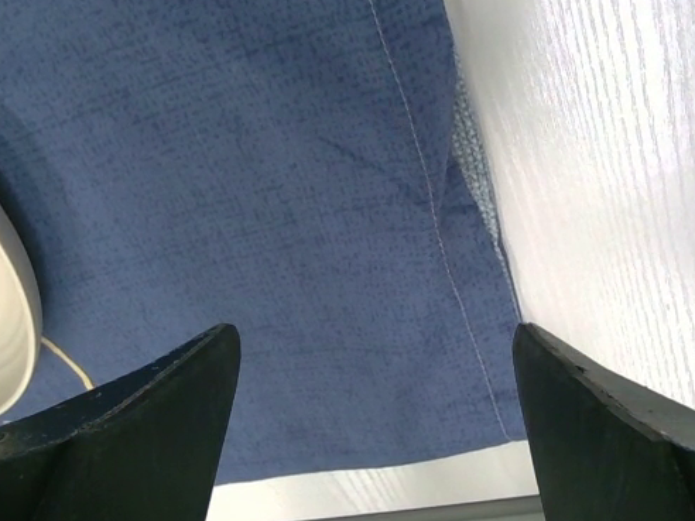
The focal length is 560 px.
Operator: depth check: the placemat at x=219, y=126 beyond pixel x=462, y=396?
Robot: No
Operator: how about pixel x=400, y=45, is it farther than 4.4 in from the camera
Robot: Yes
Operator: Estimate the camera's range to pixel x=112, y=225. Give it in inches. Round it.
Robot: 9
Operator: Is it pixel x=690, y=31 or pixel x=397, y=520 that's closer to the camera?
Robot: pixel x=690, y=31
